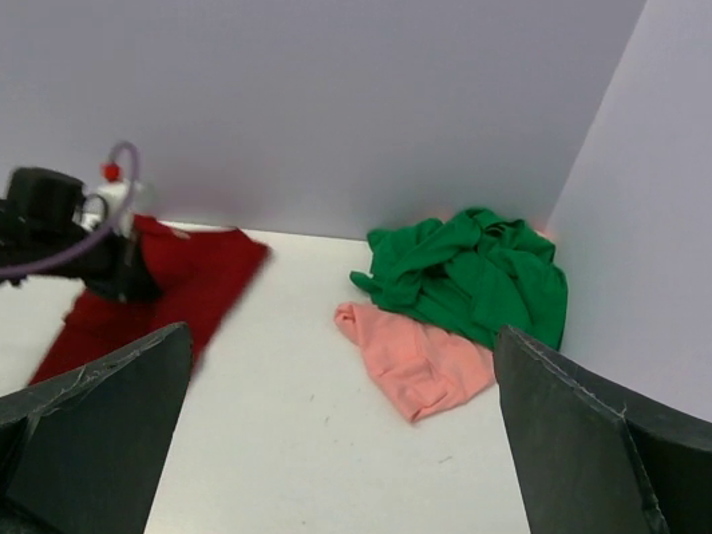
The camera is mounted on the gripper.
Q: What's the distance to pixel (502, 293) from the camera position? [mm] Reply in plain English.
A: The photo places pixel (502, 293) at a depth of 739 mm.
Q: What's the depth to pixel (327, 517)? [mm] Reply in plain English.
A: The photo places pixel (327, 517) at a depth of 573 mm.
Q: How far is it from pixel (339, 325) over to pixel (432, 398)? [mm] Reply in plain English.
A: The vector from pixel (339, 325) to pixel (432, 398) has a length of 163 mm.
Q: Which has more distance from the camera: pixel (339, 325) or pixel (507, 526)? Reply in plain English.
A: From the camera's viewpoint, the farther of pixel (507, 526) and pixel (339, 325) is pixel (339, 325).
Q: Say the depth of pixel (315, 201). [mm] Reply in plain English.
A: Pixel (315, 201) has a depth from the camera of 825 mm.
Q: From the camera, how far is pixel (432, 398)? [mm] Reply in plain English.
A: The camera depth at pixel (432, 398) is 672 mm.
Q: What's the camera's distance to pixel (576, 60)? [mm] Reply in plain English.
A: Pixel (576, 60) lies at roughly 638 mm from the camera.
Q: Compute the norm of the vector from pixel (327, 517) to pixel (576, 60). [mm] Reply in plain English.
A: The segment joining pixel (327, 517) and pixel (576, 60) has a length of 609 mm.
